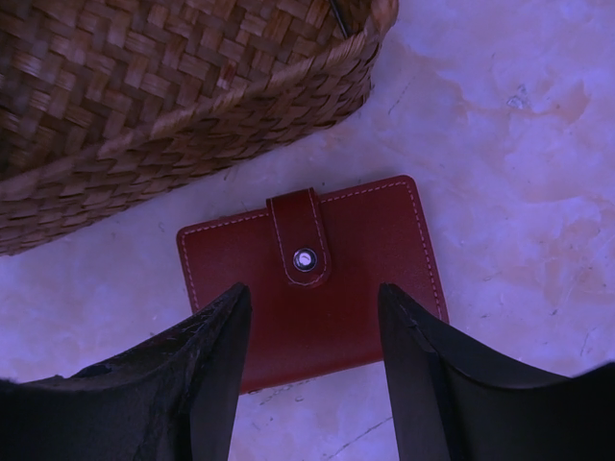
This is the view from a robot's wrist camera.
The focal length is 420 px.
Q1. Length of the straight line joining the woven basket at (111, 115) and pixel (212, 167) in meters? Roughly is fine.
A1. 0.06

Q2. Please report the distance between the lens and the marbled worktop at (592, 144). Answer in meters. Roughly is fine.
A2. 0.19

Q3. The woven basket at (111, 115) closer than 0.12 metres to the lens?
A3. No

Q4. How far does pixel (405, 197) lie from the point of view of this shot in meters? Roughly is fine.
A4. 0.17

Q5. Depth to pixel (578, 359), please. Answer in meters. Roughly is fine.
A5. 0.19

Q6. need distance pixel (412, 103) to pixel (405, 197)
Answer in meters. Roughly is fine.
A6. 0.05

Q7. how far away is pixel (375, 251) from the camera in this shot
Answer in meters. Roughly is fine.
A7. 0.17

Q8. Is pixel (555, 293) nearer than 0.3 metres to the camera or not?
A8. Yes

